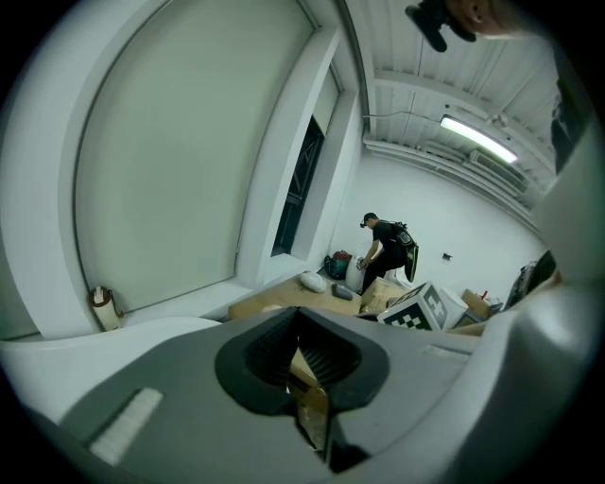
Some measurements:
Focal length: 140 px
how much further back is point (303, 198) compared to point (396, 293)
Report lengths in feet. My estimate is 2.2 feet.
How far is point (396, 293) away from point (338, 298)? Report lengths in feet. Estimated: 1.5 feet.
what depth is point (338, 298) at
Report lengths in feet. I'd estimate 2.8 feet.
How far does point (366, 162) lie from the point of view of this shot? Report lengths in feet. That's 8.3 feet.
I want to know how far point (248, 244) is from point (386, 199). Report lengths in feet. I get 8.8 feet.
